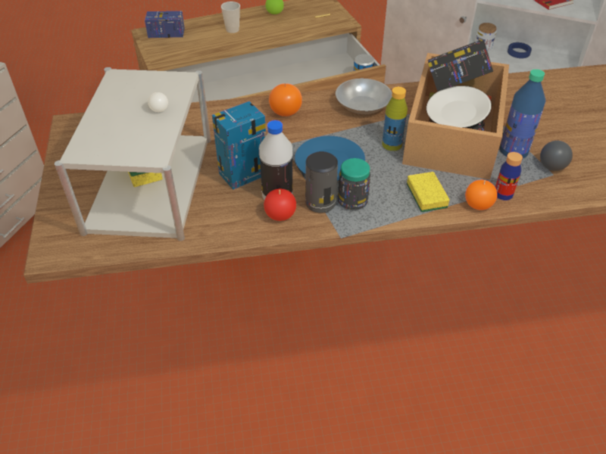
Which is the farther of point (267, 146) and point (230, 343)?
point (230, 343)

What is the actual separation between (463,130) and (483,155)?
77mm

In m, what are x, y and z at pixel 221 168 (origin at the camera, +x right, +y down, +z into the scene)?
(-0.182, -0.131, 1.416)

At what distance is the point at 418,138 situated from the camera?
1.409 metres

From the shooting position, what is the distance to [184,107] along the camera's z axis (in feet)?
4.282

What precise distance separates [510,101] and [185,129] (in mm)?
836

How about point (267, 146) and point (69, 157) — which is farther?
point (267, 146)

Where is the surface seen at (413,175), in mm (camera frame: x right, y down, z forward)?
(246, -113, 1405)

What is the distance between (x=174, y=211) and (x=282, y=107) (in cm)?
45.6

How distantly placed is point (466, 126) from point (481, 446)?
1.052 meters

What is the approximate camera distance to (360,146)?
4.982ft

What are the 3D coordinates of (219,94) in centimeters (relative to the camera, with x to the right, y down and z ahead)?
(-30.7, -48.5, 232.8)

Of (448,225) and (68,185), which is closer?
(68,185)

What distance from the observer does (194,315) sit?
229.9 centimetres

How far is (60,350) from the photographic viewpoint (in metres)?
2.195

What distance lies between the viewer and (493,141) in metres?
1.363

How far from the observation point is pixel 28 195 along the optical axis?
258.1 cm

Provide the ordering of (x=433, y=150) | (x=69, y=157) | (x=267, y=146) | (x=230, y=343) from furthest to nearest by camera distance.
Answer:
(x=230, y=343)
(x=433, y=150)
(x=267, y=146)
(x=69, y=157)

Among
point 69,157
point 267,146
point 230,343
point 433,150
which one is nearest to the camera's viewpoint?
point 69,157

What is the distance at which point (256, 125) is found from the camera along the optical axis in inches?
52.45

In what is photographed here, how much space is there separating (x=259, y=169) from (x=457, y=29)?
156.2cm

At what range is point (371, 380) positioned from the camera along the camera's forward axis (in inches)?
83.22

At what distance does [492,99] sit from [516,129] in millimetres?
213
